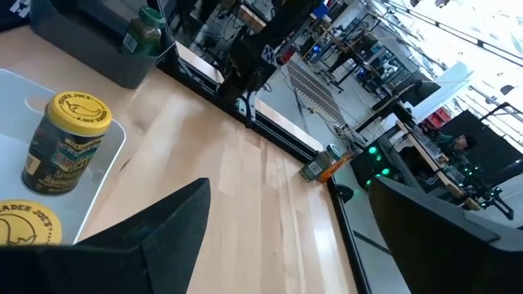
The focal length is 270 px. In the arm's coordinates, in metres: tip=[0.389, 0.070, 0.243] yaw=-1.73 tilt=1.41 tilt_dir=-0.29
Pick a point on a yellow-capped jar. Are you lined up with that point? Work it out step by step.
Yellow-capped jar: pixel (77, 118)
Where the gripper would land if lowered vertically: below the picture
Offset right in the picture ≈ -0.117 m
Offset up in the picture ≈ 0.124 m
Picture right, in the arm's axes = (cos(yaw), sin(yaw)) = (cos(-1.73), sin(-1.73)) = (-0.159, -0.987)
Picture up, in the arm's axes = (-sin(yaw), cos(yaw)) = (0.987, -0.159)
Move = offset right × picture right + offset up × picture up = -0.117 × (-0.159, -0.987) + 0.124 × (0.987, -0.159) = (0.141, 0.096) m
Target = tip + move = (0.389, 0.070) + (0.141, 0.096) = (0.530, 0.166) m
Length of the move = √(0.141² + 0.096²) = 0.171 m
Lined up (within 0.02 m)? 0.171 ≥ 0.02, so no
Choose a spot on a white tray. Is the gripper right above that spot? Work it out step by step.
White tray: pixel (71, 205)
Where the gripper would land if lowered vertically: below the picture
Offset right in the picture ≈ -0.089 m
Offset up in the picture ≈ 0.123 m
Picture right, in the arm's axes = (cos(yaw), sin(yaw)) = (cos(-1.73), sin(-1.73)) = (-0.159, -0.987)
Picture up, in the arm's axes = (-sin(yaw), cos(yaw)) = (0.987, -0.159)
Move = offset right × picture right + offset up × picture up = -0.089 × (-0.159, -0.987) + 0.123 × (0.987, -0.159) = (0.136, 0.068) m
Target = tip + move = (0.389, 0.070) + (0.136, 0.068) = (0.525, 0.138) m
Length of the move = √(0.136² + 0.068²) = 0.152 m
Lined up (within 0.02 m)? 0.152 ≥ 0.02, so no
